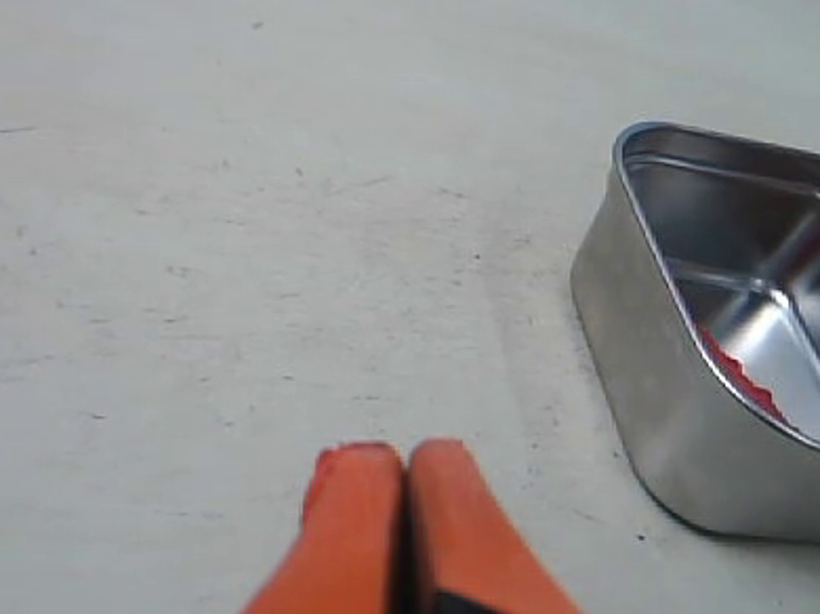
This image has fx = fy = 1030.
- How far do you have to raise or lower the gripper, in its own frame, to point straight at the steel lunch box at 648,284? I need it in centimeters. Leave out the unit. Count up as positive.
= -5.1
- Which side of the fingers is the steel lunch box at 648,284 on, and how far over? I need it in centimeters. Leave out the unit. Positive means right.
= 7.7
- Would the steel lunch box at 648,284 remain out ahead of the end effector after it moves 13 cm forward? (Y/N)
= Y
